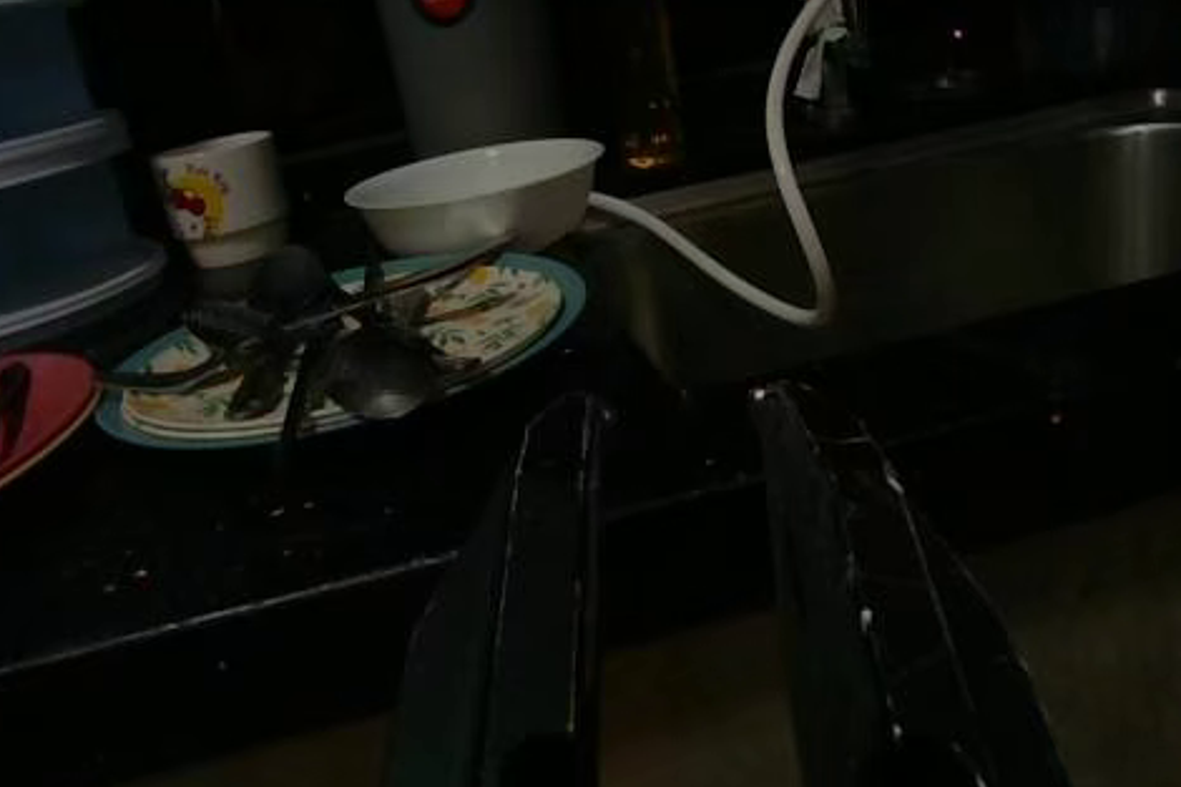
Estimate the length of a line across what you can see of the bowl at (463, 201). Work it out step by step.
Physical span ≈ 13.1 cm
Endpoints: (359, 212), (589, 189)
Span in the image = sqrt((589 - 359)^2 + (212 - 189)^2) = 231 px
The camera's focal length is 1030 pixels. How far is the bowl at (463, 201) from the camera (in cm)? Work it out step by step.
Depth = focal length * physical span / span in the image = 1030 * 13.1 / 231 = 58.4 cm
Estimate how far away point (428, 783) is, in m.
0.06
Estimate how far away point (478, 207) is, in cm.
56.1
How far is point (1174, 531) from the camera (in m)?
0.39
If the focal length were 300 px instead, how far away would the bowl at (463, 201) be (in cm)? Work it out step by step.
Depth = focal length * physical span / span in the image = 300 * 13.1 / 231 = 17.0 cm
